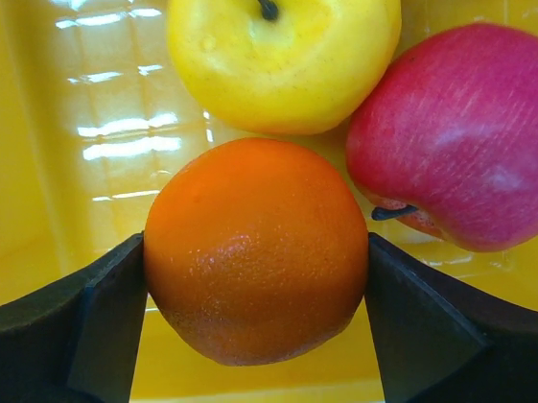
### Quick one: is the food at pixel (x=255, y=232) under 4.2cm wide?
no

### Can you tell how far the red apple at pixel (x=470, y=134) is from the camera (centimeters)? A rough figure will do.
11cm

